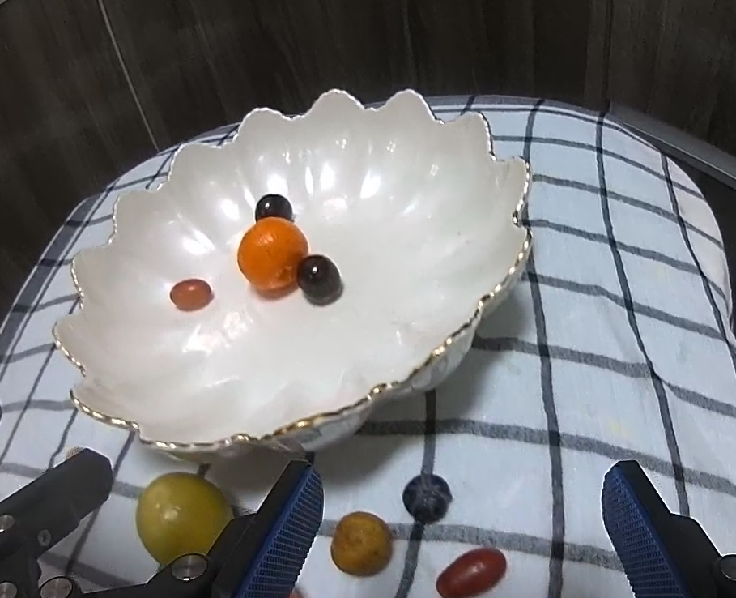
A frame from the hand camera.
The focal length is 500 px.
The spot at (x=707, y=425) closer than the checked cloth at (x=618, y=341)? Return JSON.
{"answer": true}
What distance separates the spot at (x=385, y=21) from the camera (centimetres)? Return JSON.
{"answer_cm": 72.4}
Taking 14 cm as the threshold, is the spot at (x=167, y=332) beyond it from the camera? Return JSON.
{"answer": true}
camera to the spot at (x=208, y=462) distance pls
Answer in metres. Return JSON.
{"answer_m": 0.251}
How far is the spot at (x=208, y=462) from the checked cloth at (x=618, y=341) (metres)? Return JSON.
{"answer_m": 0.229}
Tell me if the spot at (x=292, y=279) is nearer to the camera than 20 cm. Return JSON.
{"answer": false}
